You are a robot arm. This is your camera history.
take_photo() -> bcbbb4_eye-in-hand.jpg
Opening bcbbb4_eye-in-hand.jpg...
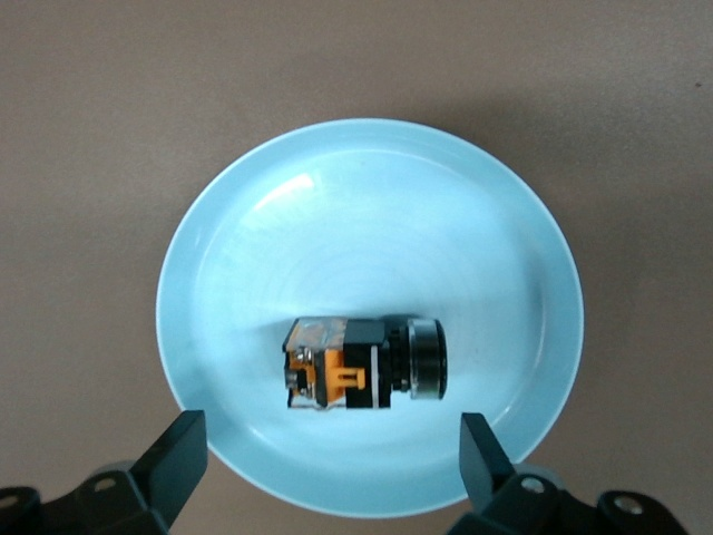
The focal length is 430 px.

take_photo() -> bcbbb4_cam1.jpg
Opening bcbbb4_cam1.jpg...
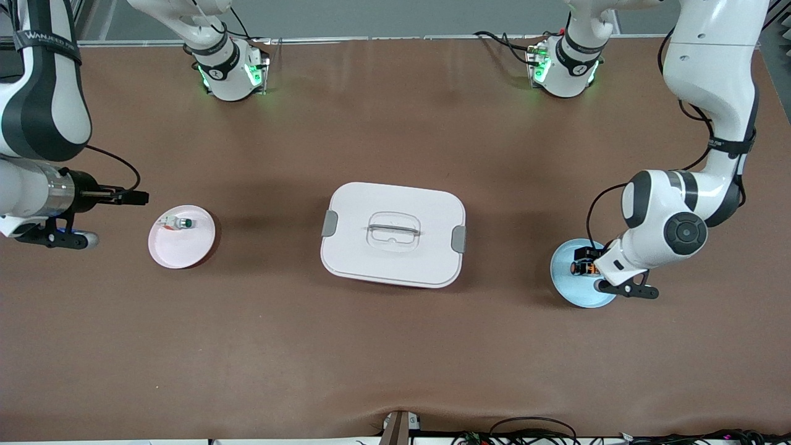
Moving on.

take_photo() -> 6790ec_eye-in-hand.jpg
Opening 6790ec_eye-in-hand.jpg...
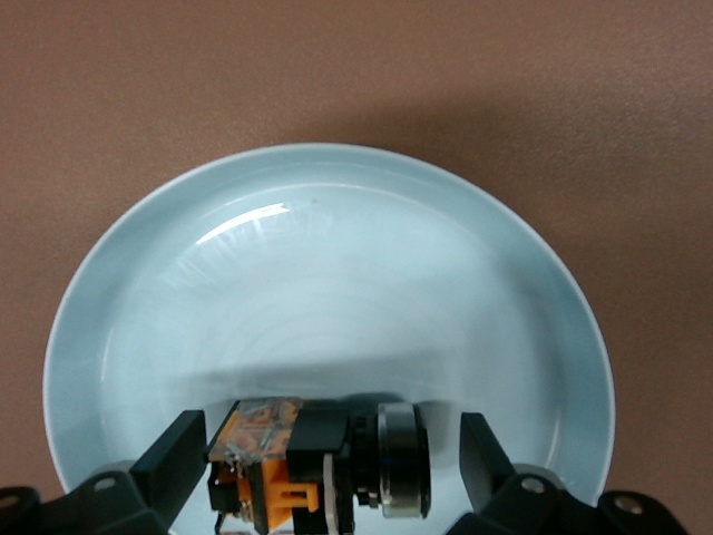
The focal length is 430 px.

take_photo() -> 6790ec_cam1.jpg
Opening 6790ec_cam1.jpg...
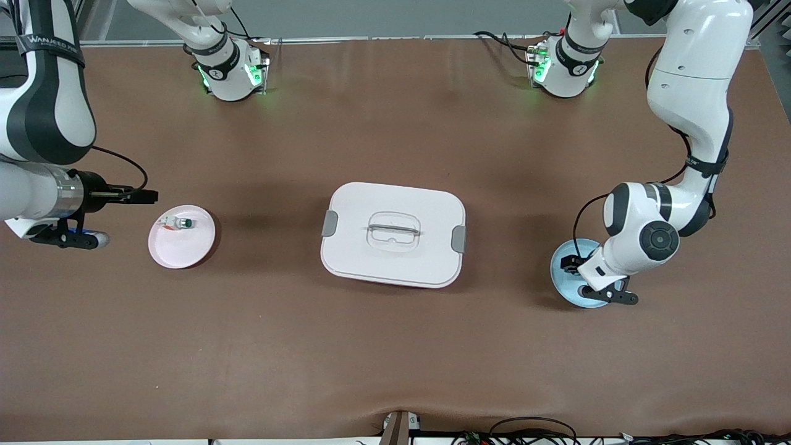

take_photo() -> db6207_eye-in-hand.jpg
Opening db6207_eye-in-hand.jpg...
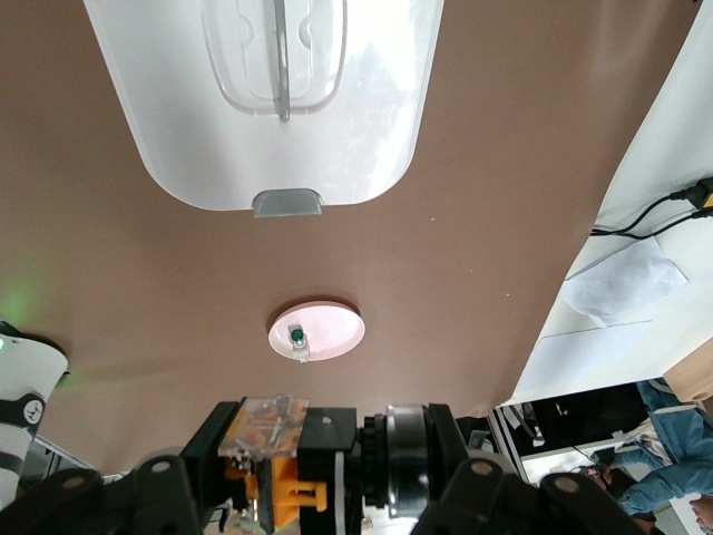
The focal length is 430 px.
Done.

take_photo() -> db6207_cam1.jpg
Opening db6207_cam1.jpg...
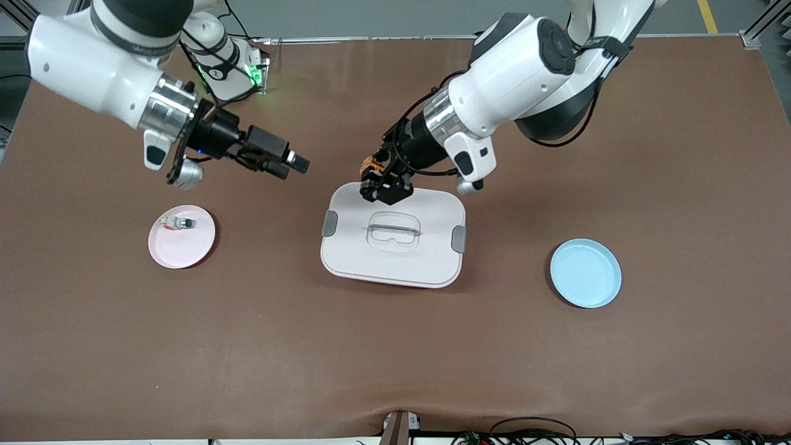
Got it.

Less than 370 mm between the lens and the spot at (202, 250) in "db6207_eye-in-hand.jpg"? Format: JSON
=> {"estimate": false}
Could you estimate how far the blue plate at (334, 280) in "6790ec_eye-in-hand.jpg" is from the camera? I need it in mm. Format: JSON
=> {"estimate_mm": 144}
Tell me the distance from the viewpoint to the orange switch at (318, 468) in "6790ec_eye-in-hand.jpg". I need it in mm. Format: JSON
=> {"estimate_mm": 124}
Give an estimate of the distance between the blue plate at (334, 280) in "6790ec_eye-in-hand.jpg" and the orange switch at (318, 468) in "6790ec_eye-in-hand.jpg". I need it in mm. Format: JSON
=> {"estimate_mm": 58}
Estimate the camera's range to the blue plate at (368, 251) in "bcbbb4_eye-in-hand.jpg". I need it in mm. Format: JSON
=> {"estimate_mm": 193}
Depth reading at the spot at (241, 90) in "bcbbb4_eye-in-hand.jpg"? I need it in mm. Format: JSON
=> {"estimate_mm": 182}
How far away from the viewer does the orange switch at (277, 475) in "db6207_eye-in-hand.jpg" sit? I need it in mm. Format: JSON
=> {"estimate_mm": 122}
